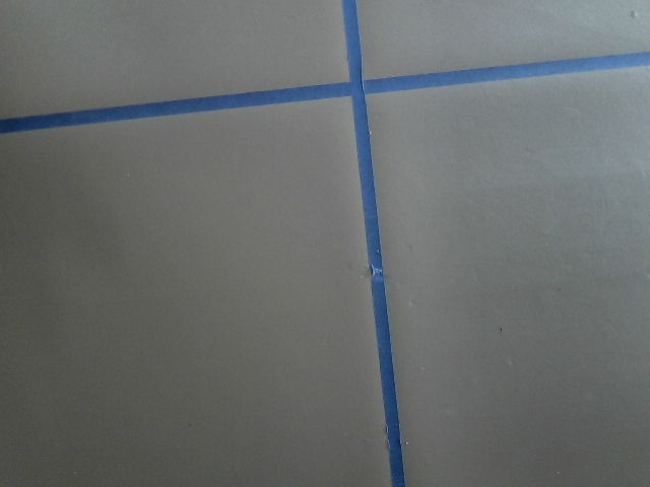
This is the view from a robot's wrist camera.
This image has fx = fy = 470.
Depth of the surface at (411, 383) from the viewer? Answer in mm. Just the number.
352
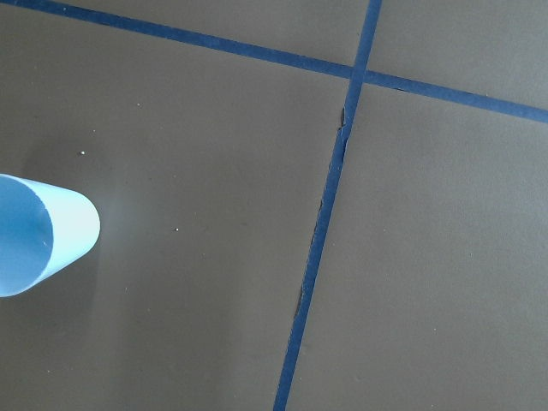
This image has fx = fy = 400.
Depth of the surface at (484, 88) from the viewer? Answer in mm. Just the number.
315
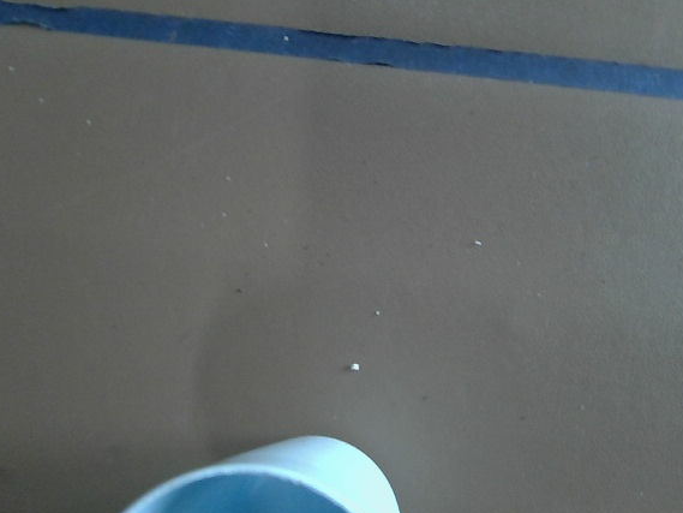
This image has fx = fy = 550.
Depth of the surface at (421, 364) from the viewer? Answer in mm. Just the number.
190
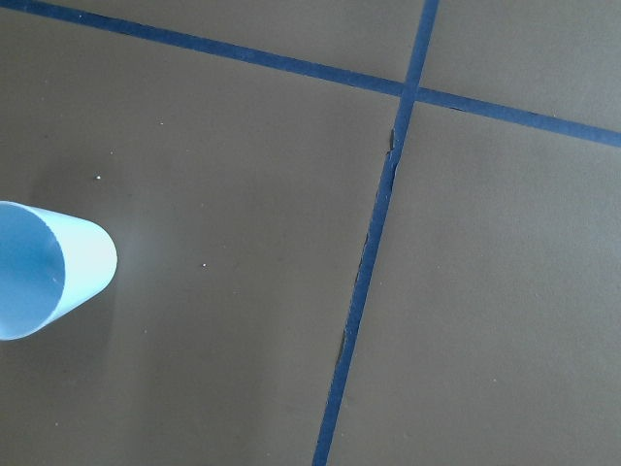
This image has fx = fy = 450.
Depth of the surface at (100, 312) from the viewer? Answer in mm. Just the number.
329
